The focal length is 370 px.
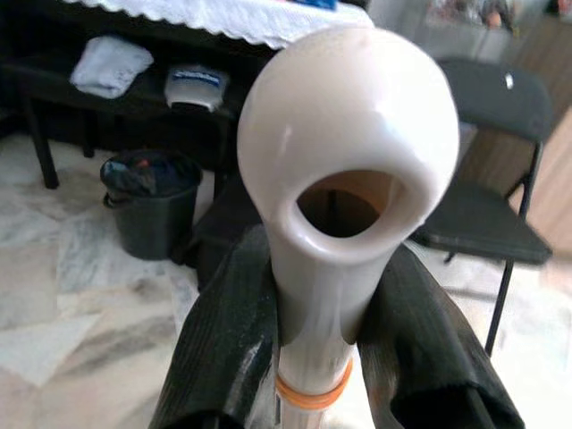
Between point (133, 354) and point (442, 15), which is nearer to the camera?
point (133, 354)

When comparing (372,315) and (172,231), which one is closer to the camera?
(372,315)

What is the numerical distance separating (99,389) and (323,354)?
3.072 feet

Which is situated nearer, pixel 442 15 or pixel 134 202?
pixel 134 202

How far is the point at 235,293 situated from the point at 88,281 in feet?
3.63

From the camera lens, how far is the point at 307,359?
0.09 metres

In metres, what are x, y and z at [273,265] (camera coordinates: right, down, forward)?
(-0.003, 0.009, 0.067)

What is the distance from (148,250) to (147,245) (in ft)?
0.07

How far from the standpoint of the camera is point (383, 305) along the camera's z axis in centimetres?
7.0

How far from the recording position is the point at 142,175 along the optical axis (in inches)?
39.41

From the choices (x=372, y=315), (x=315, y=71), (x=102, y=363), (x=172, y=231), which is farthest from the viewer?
(x=172, y=231)

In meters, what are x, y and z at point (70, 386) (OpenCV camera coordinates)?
(-0.494, 0.387, 0.819)

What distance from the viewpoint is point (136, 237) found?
1.06 metres

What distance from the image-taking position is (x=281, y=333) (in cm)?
7.9

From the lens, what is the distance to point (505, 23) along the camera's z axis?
4.119 feet

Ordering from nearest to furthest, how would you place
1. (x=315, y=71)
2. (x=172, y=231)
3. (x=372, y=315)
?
(x=315, y=71)
(x=372, y=315)
(x=172, y=231)

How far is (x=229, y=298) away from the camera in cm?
6.5

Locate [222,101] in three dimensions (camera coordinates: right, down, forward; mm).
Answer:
(-196, -329, 1062)

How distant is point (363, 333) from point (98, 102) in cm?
114.7

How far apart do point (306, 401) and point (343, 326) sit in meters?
0.04

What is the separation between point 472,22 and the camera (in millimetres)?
1251

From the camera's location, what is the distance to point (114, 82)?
99.3 cm

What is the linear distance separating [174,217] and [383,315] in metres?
1.02
